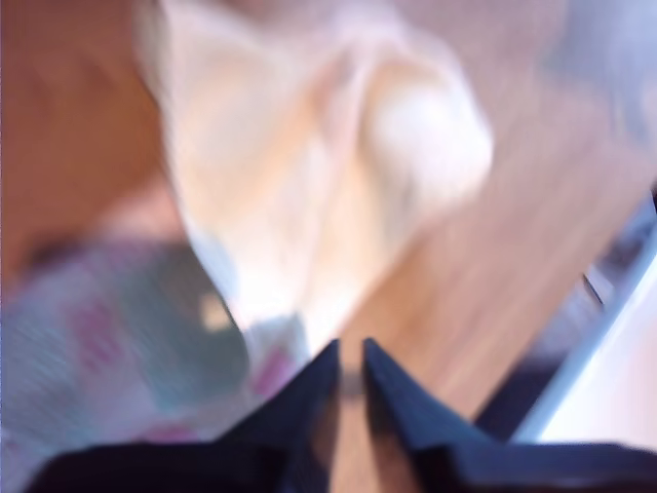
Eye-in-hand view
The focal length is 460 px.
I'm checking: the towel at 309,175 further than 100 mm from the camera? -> yes
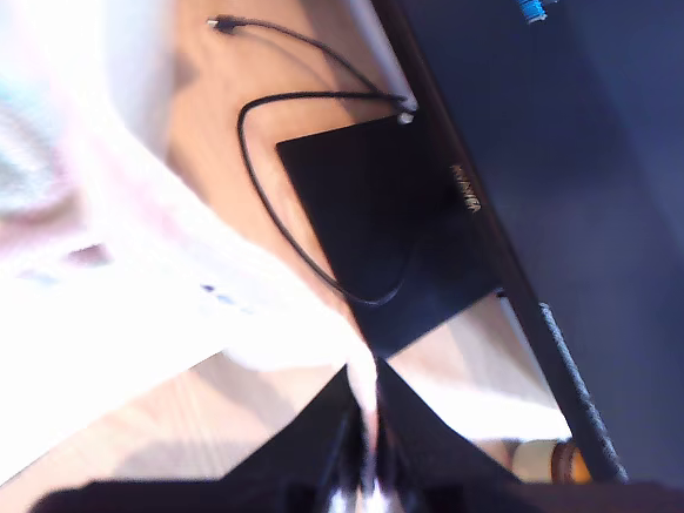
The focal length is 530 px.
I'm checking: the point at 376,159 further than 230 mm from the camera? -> yes
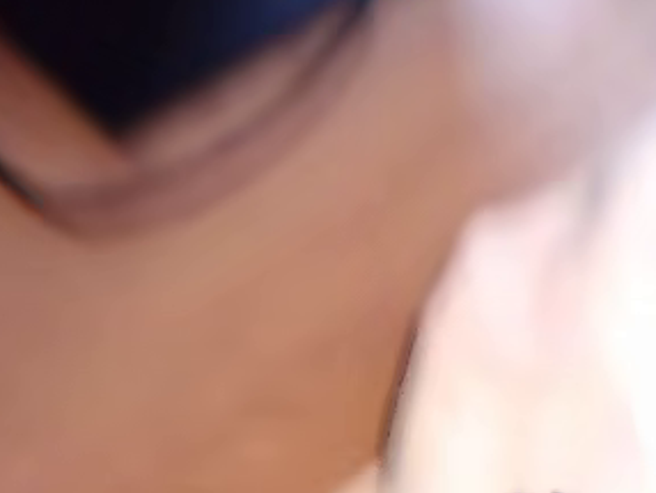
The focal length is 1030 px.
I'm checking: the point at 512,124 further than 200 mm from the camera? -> yes
